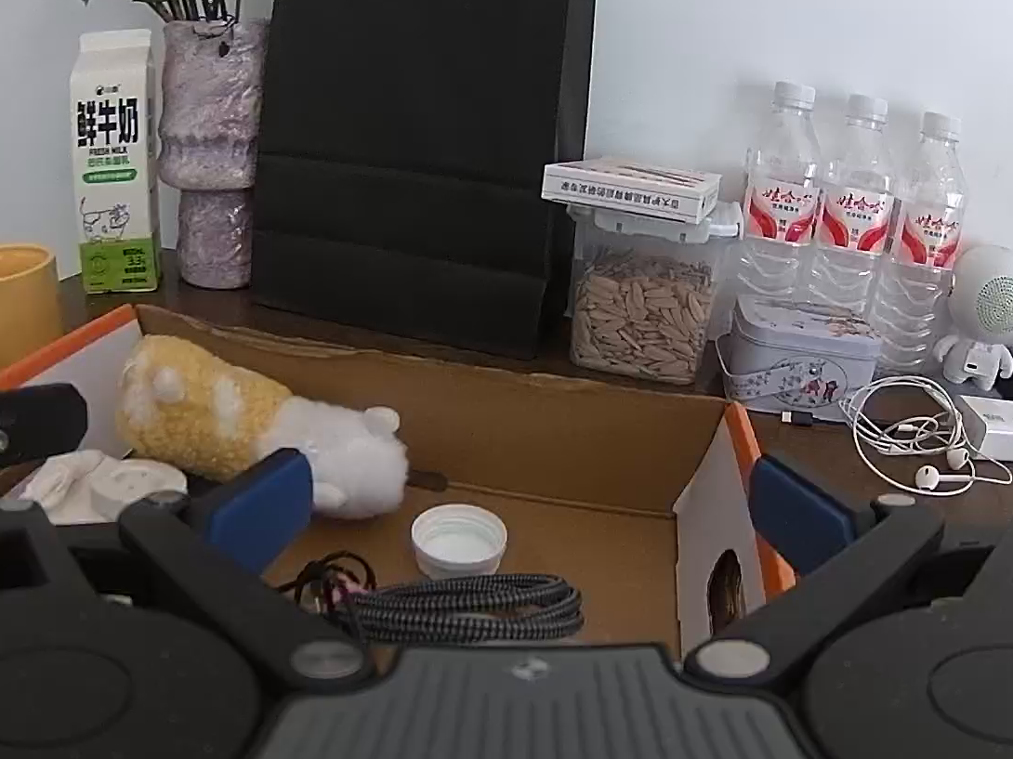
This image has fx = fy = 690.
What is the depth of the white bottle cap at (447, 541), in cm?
29.2
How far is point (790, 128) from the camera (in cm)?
50.2
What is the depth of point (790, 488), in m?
0.113
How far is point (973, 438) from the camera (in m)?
0.405
